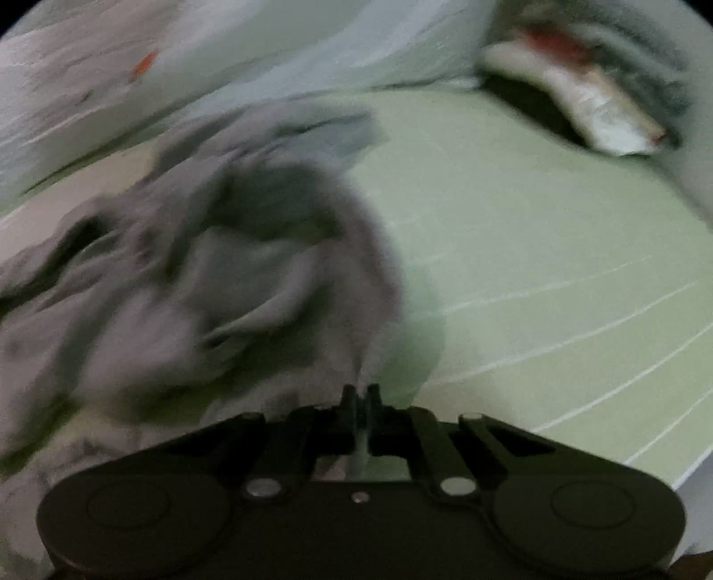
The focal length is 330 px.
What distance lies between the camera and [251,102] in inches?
18.31

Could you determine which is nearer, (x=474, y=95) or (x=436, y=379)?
(x=436, y=379)

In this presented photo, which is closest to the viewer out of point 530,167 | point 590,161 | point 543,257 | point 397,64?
point 543,257

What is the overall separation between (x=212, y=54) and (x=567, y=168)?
55.7 cm

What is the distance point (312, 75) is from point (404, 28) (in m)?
0.18

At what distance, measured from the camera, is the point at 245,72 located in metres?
0.41

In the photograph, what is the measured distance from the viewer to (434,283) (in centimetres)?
22.0

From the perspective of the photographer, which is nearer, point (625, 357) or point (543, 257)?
point (625, 357)

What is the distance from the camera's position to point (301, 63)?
432mm

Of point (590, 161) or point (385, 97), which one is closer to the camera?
point (590, 161)

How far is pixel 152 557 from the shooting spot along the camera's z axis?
3.1cm

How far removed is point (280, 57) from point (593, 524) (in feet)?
2.01

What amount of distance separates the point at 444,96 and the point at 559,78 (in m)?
0.26

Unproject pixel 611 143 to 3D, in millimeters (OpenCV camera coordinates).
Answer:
(412, -276, 384)

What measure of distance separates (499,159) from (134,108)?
1.838 ft

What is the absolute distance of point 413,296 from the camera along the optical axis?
0.699ft

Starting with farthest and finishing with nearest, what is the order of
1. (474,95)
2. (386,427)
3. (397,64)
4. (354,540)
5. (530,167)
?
(474,95) → (397,64) → (530,167) → (386,427) → (354,540)

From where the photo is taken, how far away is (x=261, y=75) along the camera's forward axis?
1.414 feet

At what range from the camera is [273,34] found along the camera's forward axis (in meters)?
0.37

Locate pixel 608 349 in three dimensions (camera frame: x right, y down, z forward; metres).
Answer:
(0.171, 0.028, 0.184)

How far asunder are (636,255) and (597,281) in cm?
9.5

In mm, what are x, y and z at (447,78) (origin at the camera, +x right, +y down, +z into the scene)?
(166, -456, 525)

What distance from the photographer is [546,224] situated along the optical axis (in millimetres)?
273
